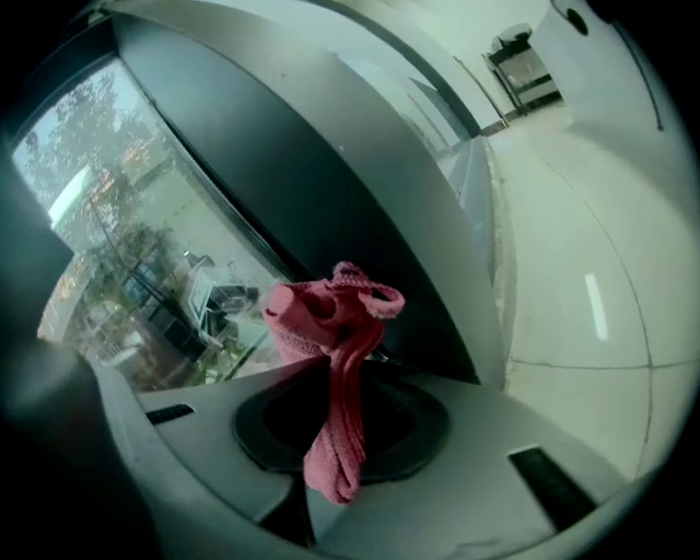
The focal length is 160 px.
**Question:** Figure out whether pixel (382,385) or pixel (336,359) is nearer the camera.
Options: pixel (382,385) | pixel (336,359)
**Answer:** pixel (382,385)

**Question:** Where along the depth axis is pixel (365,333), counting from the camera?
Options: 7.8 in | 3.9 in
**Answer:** 3.9 in

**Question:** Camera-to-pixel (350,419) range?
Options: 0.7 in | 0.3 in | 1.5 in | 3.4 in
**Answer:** 3.4 in

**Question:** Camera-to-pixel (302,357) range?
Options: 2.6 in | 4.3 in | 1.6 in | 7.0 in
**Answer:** 4.3 in

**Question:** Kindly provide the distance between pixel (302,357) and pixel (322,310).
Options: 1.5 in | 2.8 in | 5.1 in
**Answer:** 1.5 in

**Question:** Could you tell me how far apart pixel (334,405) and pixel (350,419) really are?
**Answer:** 0.6 in.

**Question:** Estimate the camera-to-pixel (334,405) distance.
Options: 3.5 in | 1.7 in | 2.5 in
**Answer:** 3.5 in

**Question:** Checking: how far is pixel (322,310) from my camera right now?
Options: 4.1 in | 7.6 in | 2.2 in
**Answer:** 4.1 in

